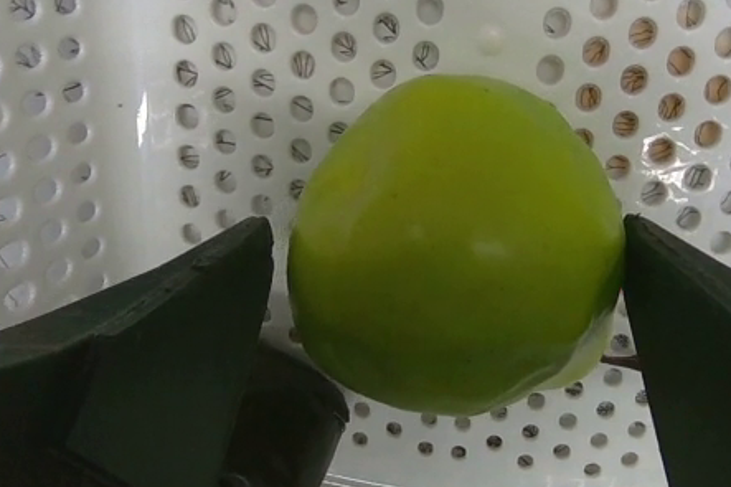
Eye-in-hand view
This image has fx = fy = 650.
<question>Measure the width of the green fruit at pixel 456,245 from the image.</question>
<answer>That'd be about 0.067m.</answer>
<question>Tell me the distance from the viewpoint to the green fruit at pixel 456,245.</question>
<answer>It's 0.119m away.</answer>
